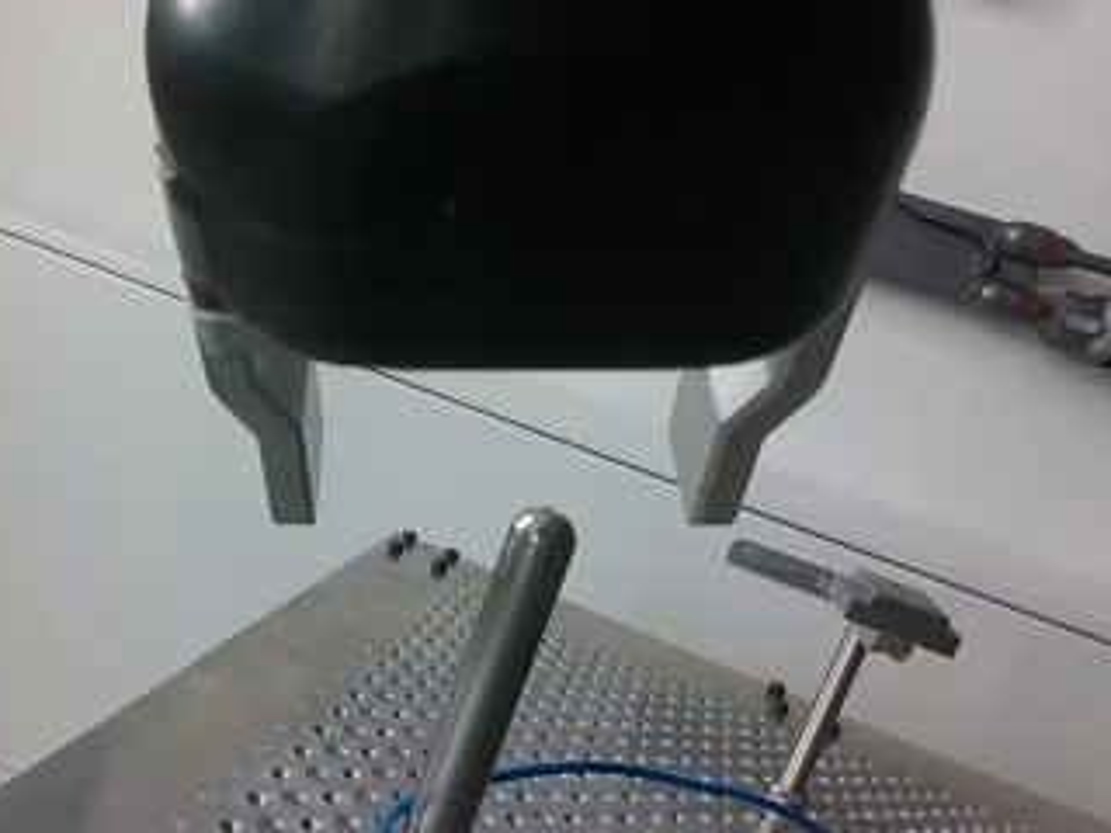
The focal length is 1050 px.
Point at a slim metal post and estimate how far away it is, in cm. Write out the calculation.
Position in the image: (539, 546)
Edge pixels: (464, 664), (522, 686)
Size in the image = sqrt((522 - 464)**2 + (686 - 664)**2) = 62 px
Actual size ~ 1.1 cm
Distance = focal length * actual size / size in the image = 1050 * 1.1 / 62 = 18.6 cm
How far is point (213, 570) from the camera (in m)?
1.261
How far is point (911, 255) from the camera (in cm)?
120.3
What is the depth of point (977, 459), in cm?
122.4
